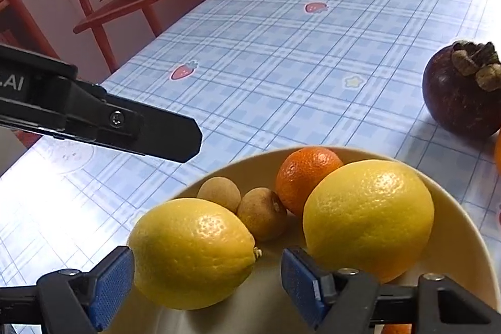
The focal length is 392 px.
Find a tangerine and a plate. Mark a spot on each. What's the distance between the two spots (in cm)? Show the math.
Tangerine: pixel (304, 172), depth ≈ 19.4 cm
Plate: pixel (463, 230), depth ≈ 14.8 cm
Gap in the image plane ≈ 7.3 cm
Depth gap = 19.4 - 14.8 = 4.6 cm
Straight-line distance = √(gap in the image plane² + depth gap²) = √(7.3² + 4.6²) = 8.6 cm
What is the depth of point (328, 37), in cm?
34.4
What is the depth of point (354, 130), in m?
0.253
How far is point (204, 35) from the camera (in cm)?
43.7
